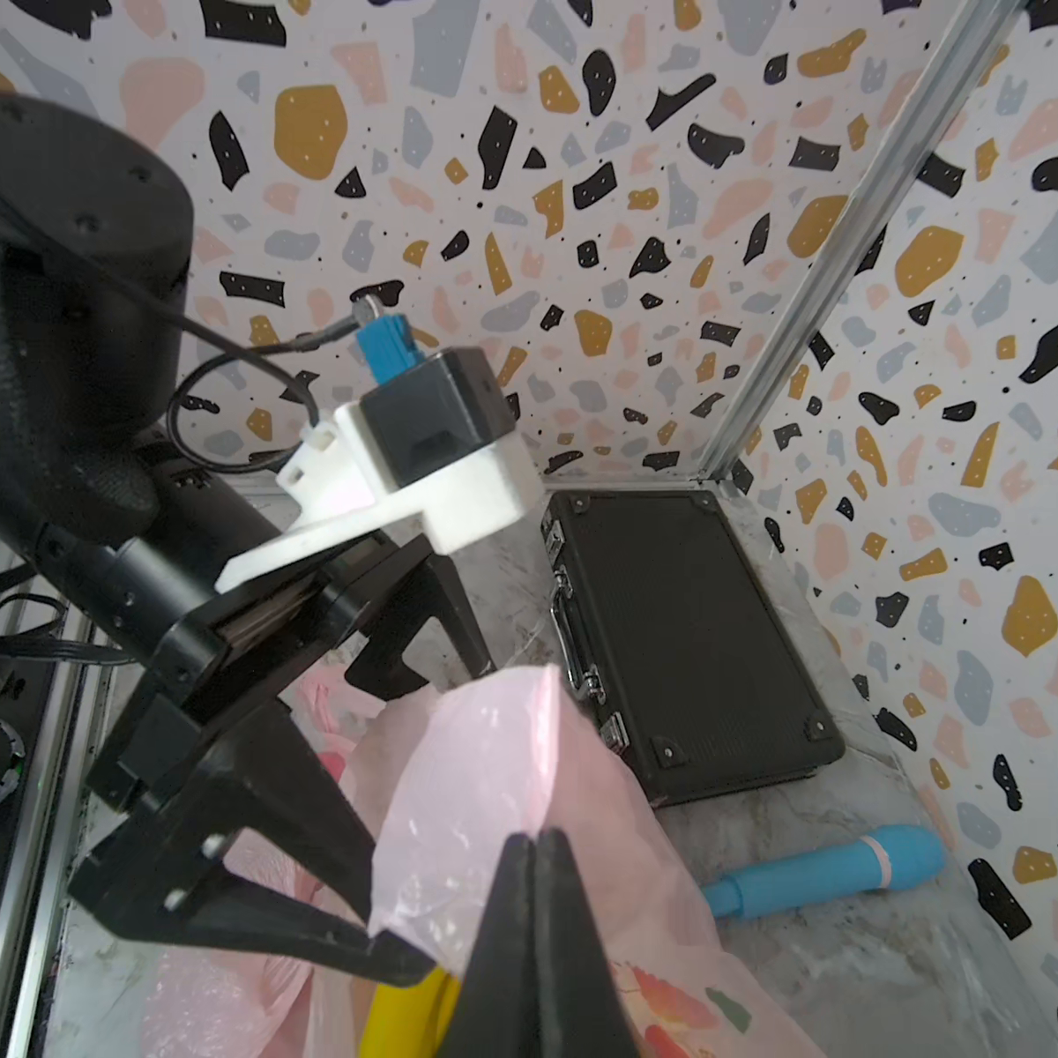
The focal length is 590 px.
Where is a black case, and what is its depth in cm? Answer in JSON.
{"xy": [684, 643], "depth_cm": 54.4}
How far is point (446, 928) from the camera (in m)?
0.101
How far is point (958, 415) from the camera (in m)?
0.550
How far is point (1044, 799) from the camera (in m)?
0.497
